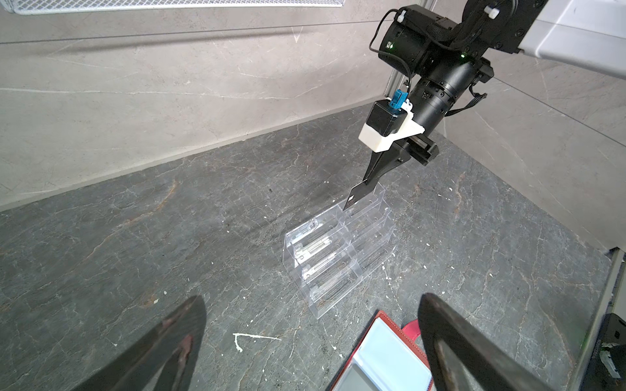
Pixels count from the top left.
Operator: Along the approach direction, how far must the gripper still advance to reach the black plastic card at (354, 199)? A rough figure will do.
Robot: 26 cm
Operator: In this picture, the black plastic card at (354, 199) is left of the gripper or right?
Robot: Right
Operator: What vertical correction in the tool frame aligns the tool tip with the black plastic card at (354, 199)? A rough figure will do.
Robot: Down: 10 cm
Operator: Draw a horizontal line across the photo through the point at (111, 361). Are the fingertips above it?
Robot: Yes
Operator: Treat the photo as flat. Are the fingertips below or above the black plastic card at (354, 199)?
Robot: Below
